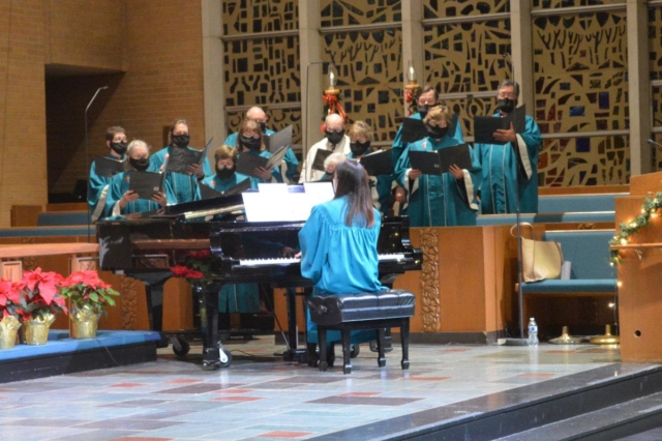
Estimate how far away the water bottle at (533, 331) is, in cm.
1719.3
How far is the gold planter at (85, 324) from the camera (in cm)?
1555.0
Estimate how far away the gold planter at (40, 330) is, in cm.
1480.0
